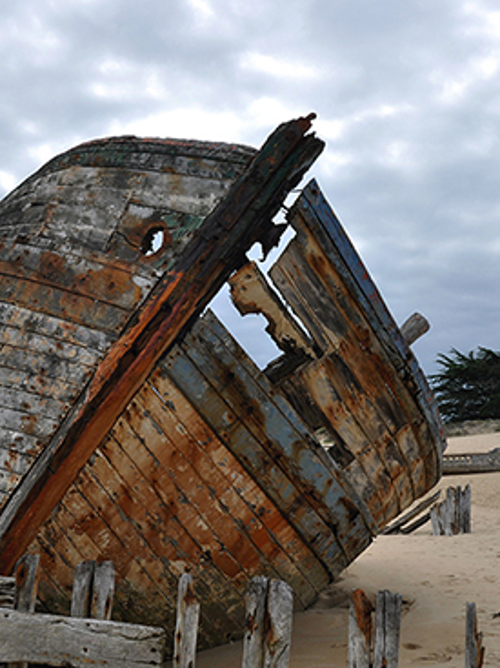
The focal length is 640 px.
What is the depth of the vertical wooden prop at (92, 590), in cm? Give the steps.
Opposite edges: (93, 561), (93, 618)
Actual span ≈ 30.1 cm
Apparent span = 618 − 561 = 57 px
Distance from the camera = focal length × actual span ÷ apparent span = 640 × 30.1 ÷ 57 = 338.0 cm
